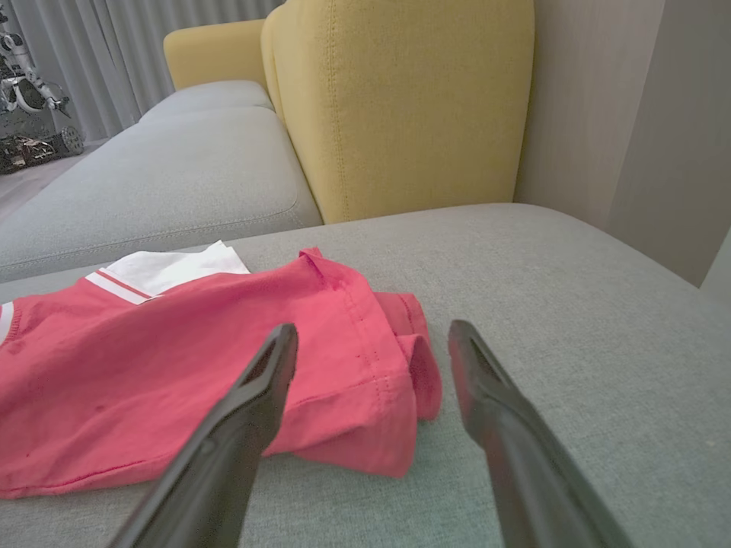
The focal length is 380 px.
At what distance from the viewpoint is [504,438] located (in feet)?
0.24

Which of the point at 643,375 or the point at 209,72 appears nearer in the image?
the point at 643,375

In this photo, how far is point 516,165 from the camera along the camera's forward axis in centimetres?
59.5

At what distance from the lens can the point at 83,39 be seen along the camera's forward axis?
2.94 meters

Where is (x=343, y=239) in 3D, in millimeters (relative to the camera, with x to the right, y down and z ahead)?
(-24, -36, 406)

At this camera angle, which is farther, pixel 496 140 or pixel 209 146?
pixel 209 146

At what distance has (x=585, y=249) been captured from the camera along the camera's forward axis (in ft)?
1.19

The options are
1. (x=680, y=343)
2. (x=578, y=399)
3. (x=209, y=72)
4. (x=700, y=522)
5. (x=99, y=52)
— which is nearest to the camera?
(x=700, y=522)

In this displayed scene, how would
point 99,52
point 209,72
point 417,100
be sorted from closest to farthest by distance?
point 417,100, point 209,72, point 99,52

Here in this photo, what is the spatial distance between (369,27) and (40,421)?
1.597 ft

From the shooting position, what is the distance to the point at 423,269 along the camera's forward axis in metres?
0.33

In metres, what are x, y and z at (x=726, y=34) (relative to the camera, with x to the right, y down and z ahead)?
(0.389, -0.259, 0.398)

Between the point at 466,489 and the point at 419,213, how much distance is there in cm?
36.0

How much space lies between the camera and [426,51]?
479mm

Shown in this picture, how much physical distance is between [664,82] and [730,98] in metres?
0.12

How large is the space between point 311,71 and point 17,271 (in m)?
0.50

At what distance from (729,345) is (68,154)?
3.62 metres

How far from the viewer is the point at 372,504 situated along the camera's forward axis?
16.6 centimetres

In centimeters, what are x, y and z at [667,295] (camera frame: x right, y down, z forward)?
(23.7, 1.7, 28.8)

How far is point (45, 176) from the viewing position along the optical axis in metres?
2.39

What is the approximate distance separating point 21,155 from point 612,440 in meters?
3.62

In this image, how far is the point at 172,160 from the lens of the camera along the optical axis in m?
0.78

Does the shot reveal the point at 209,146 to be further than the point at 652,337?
Yes
